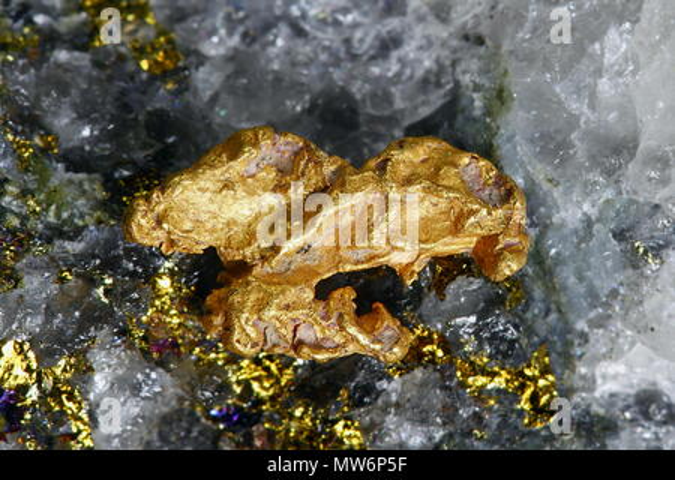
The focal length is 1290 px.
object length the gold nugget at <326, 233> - 15 mm.
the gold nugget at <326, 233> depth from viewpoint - 48 mm.
